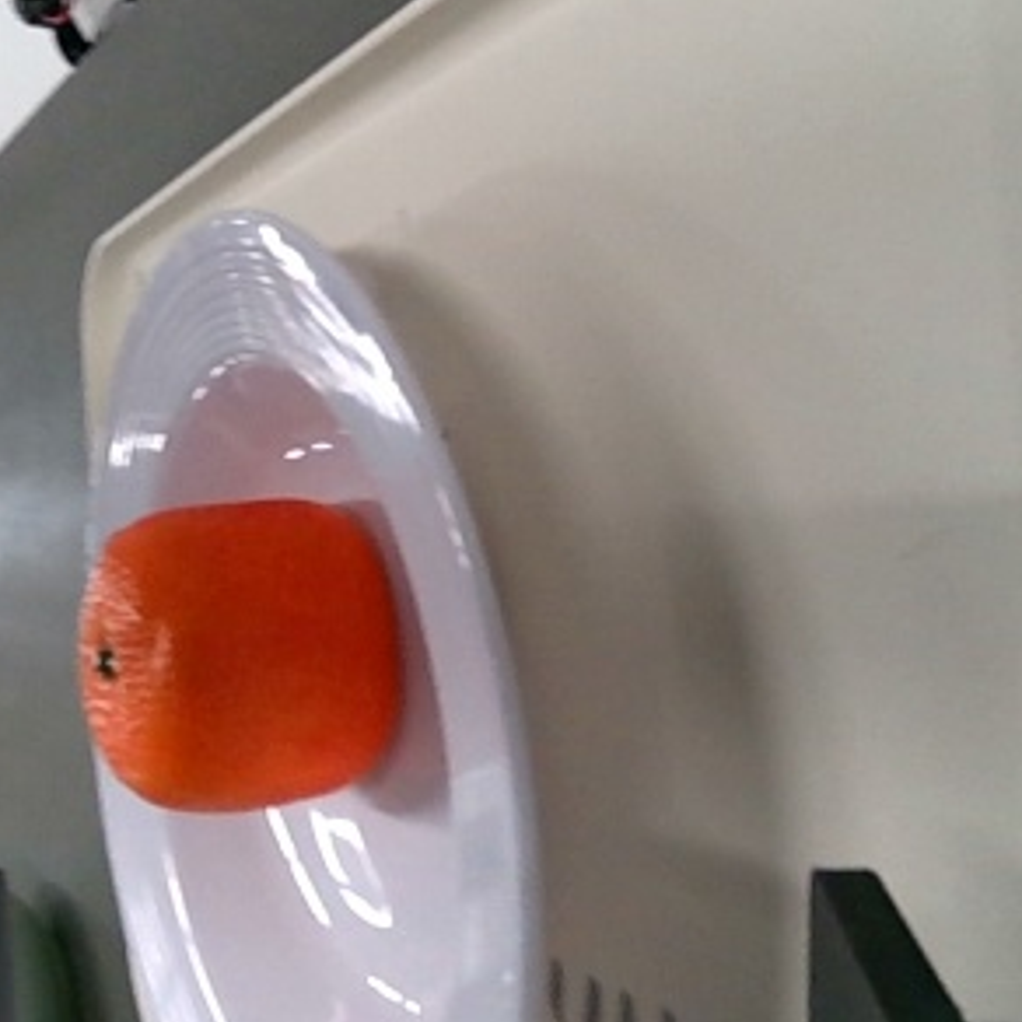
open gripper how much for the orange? 68 millimetres.
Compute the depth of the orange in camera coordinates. 271 millimetres.
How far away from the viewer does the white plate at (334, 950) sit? 338 millimetres.
